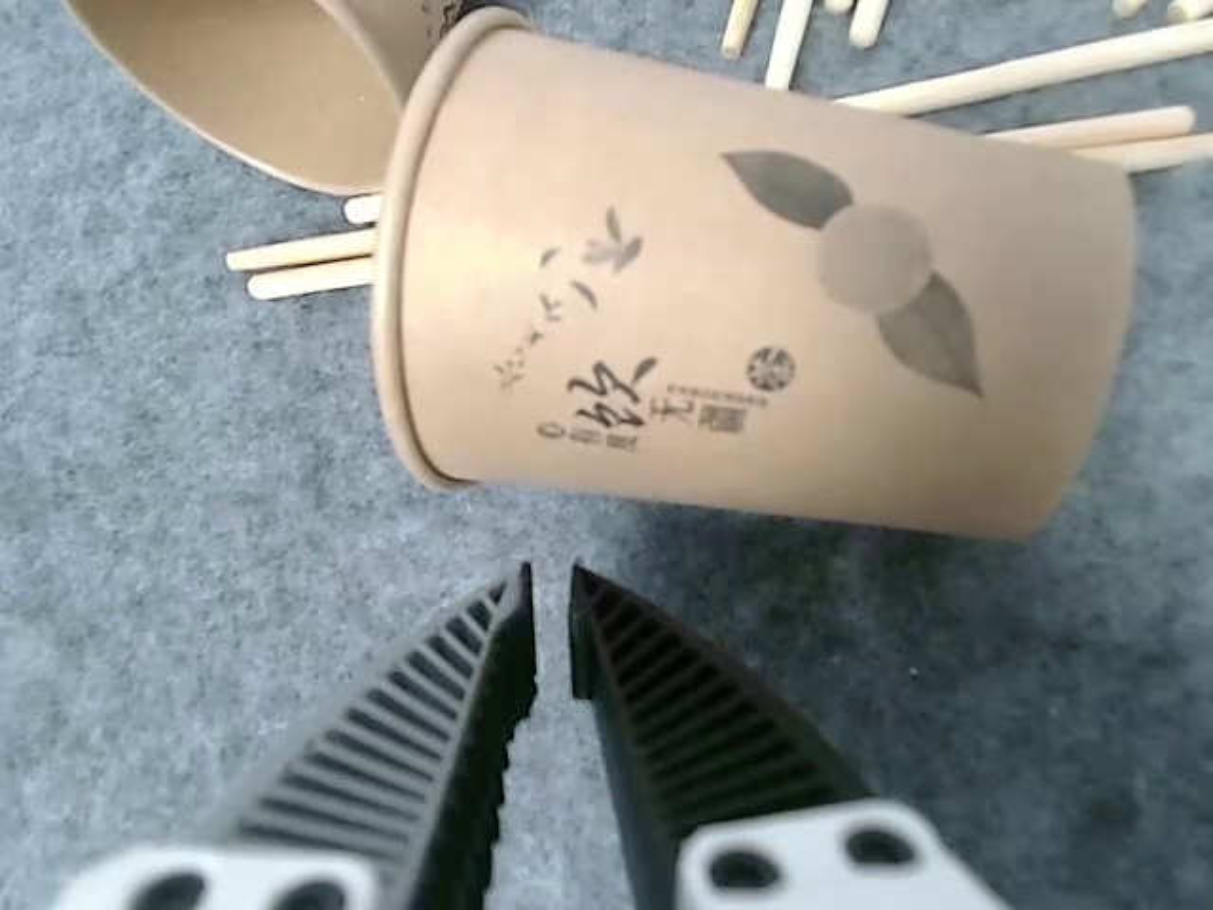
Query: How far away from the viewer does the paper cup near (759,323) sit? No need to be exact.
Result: 4 in
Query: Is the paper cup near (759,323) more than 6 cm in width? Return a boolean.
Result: False
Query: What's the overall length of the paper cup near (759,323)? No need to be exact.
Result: 3 in
